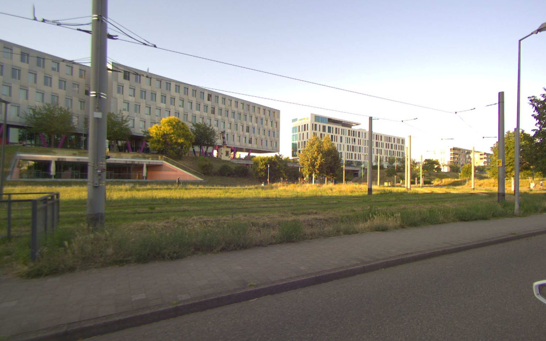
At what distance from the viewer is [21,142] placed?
172ft

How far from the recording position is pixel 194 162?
63.6m

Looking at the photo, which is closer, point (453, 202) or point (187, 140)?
point (453, 202)

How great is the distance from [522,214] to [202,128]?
219ft

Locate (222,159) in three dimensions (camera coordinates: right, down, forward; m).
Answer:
(-12.67, -2.54, 70.03)

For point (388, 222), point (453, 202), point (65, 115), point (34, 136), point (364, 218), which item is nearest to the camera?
point (388, 222)

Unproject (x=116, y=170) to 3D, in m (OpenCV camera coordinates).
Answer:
(-32.40, -0.05, 58.18)

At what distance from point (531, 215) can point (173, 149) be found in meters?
59.2

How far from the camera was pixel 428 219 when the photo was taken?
352 inches

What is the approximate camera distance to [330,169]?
2248 inches

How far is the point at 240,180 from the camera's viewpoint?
61.4 meters

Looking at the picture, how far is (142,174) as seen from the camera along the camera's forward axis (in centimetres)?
6096

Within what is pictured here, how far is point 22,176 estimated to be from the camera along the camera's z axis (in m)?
41.1

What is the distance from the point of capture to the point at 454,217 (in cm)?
963

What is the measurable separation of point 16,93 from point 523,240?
3189 inches

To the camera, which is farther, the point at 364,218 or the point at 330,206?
the point at 330,206

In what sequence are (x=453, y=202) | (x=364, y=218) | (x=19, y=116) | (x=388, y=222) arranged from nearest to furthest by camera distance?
(x=388, y=222) < (x=364, y=218) < (x=453, y=202) < (x=19, y=116)

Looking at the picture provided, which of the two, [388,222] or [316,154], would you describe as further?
[316,154]

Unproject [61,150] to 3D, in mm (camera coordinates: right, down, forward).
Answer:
(-38121, -3435, 50961)

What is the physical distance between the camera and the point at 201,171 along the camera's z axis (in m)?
59.3

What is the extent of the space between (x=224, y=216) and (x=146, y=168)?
58731 mm

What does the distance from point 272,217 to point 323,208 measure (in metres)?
3.01

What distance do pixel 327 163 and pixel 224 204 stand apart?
4540cm
